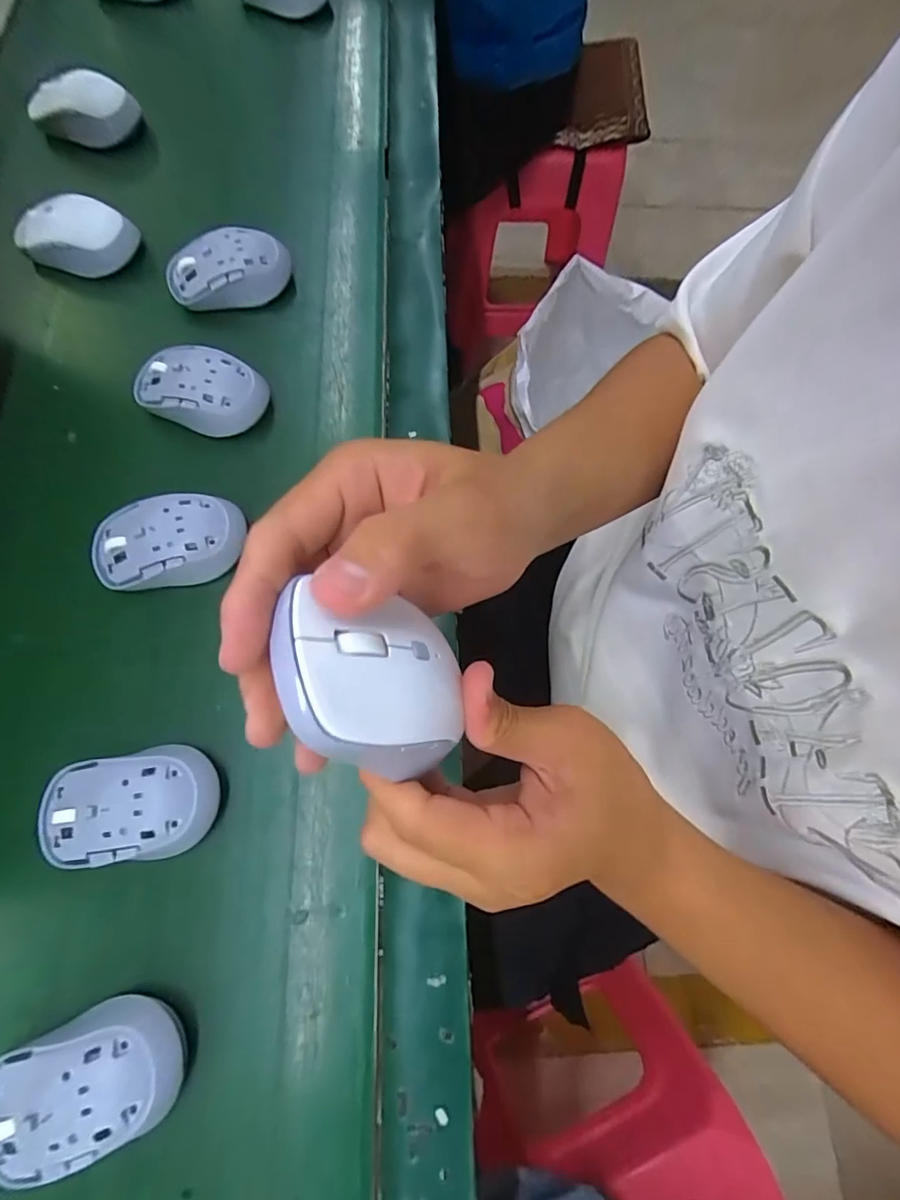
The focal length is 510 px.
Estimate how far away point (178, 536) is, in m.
0.333
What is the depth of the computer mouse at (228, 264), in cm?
42.1
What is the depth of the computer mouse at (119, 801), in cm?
29.9
